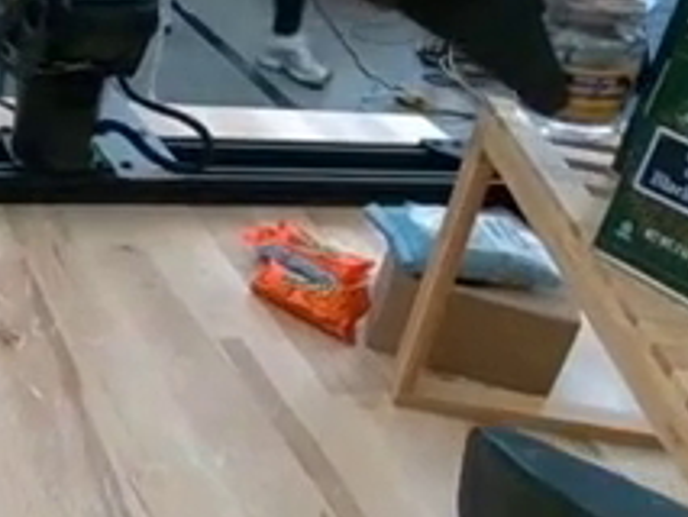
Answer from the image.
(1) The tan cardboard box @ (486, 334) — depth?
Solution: About 59.7 cm.
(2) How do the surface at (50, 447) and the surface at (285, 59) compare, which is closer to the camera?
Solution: The surface at (50, 447) is closer to the camera.
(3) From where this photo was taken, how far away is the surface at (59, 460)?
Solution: 45.7 cm or so.
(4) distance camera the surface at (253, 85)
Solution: That's 347.0 cm.
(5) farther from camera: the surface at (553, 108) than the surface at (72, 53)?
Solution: Nope.
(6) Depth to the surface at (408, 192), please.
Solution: Around 81.9 cm.
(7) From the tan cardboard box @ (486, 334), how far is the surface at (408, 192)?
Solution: That's roughly 24.2 cm.
